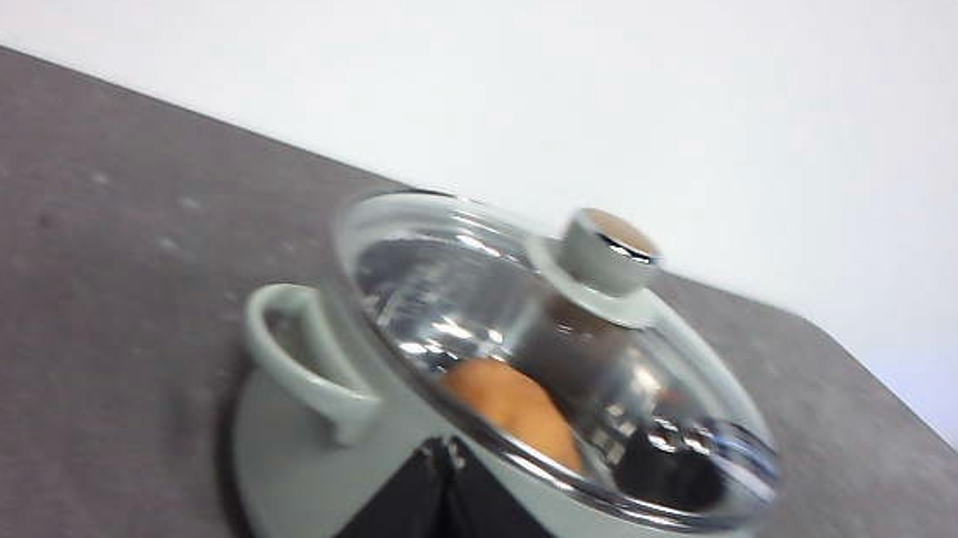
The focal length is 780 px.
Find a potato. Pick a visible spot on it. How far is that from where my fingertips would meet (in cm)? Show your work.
Where the fingertips would meet: pixel (442, 462), depth ≈ 13.3 cm
Potato: pixel (513, 408), depth ≈ 36.3 cm
Ahead = object depth − fingertip depth = 36.3 − 13.3 = 23.0 cm
Right of the fingertips ≈ 3.3 cm
Down from the fingertips ≈ 2.1 cm
Distance = √(ahead² + right² + down²) = √(23.0² + 3.3² + 2.1²) = 23.3 cm
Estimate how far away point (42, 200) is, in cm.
52.3
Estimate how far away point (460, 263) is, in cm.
44.7
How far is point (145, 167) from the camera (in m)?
0.628
